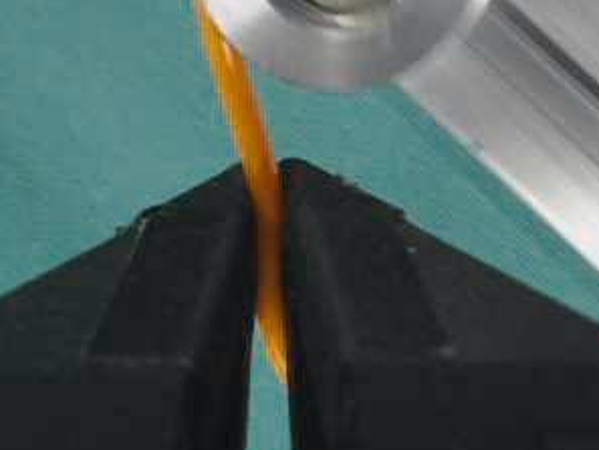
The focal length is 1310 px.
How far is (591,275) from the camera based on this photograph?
213 millimetres

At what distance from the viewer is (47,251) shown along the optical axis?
231 millimetres

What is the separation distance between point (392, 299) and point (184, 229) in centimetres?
3.1

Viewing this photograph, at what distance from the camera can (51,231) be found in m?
0.229

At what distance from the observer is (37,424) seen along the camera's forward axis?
0.075 metres

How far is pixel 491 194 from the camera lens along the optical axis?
21.3 cm

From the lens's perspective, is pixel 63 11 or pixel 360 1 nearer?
pixel 360 1

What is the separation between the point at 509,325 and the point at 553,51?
9.0 cm

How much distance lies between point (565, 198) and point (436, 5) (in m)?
0.053

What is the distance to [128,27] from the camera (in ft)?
0.704

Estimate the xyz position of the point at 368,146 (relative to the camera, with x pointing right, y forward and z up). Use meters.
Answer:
(0.011, 0.216, 0.013)

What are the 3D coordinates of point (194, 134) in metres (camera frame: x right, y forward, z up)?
(-0.018, 0.219, 0.015)

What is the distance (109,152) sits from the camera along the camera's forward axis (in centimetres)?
22.3

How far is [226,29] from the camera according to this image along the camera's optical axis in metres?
0.141

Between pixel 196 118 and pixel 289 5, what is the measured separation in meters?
0.079

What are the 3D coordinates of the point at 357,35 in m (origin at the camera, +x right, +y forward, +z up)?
(0.006, 0.140, 0.020)

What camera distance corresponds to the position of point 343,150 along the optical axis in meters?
0.217

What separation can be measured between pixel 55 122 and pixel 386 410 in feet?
0.507
